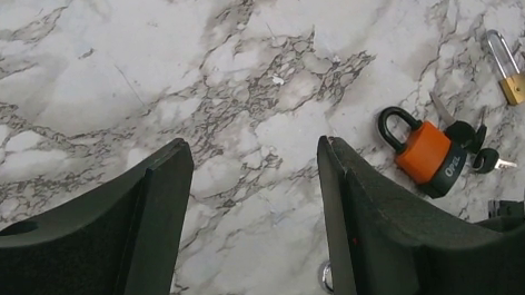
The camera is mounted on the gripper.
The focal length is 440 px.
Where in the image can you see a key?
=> column 469, row 145
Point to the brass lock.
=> column 516, row 84
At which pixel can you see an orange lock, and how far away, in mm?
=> column 426, row 156, 320mm
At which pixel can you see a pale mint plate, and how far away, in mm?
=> I don't see a pale mint plate.
